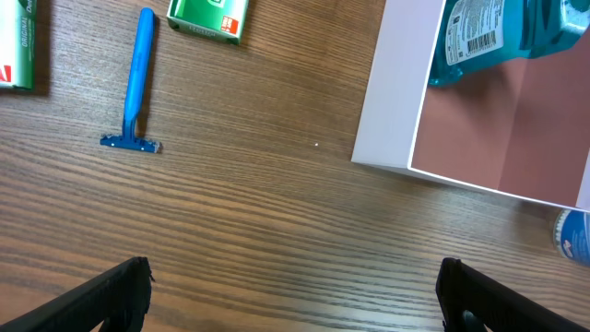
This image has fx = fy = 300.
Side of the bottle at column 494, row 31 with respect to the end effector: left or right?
right
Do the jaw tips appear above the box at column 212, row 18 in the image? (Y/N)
N.
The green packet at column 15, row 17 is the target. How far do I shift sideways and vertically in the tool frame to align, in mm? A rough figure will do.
Shift 193 mm left and 74 mm up.
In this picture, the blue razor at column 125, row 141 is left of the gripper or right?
From what I can see, left.
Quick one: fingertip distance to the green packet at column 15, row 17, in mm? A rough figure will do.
My estimate: 260 mm.
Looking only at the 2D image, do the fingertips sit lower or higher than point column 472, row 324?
In the 2D image, the fingertips appear higher than point column 472, row 324.
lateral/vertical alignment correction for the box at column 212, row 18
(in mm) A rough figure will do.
64 mm left and 73 mm up, roughly.
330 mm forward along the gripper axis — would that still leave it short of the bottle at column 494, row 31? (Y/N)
N.
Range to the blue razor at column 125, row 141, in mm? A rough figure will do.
I'd estimate 238 mm.
